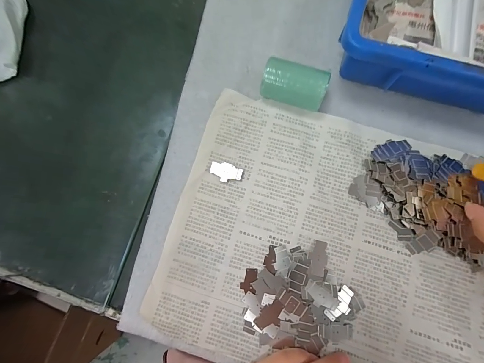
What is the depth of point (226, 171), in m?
0.251
